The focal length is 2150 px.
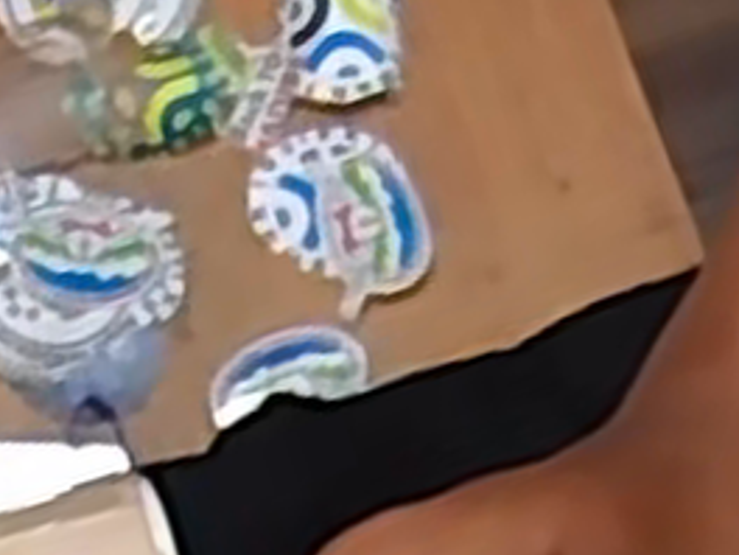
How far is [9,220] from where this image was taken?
2.436ft

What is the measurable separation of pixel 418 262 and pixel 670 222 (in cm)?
9.2

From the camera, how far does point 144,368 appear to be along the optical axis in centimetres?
74.1

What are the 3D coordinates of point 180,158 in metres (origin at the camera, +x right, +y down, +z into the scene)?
(-0.067, -0.042, 0.763)

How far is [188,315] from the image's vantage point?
2.455 feet

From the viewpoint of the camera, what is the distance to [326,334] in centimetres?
74.8

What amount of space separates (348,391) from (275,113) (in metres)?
0.105

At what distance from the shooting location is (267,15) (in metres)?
0.803

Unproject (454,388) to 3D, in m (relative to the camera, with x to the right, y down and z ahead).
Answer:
(0.029, 0.037, 0.734)

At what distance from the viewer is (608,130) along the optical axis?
30.87 inches

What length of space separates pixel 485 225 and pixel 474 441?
87 mm

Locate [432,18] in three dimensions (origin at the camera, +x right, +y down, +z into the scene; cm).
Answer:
(2.3, -9.5, 79.0)

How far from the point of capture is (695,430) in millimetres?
377

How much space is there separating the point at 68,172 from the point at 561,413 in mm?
193

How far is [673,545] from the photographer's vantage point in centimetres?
34.8

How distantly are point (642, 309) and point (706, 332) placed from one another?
34.9cm

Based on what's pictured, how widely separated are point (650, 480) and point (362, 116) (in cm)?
42.3

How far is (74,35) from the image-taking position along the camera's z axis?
0.770 m
